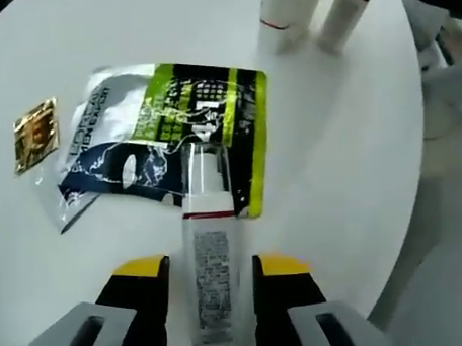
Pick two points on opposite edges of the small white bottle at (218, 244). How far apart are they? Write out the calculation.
Real span ≈ 2.8 cm
Edge pixels: (183, 247), (238, 243)
Span in the image = sqrt((238 - 183)^2 + (247 - 243)^2) = 55 px
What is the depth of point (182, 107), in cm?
15.6
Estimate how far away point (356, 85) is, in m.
0.167
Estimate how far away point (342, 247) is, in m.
0.125
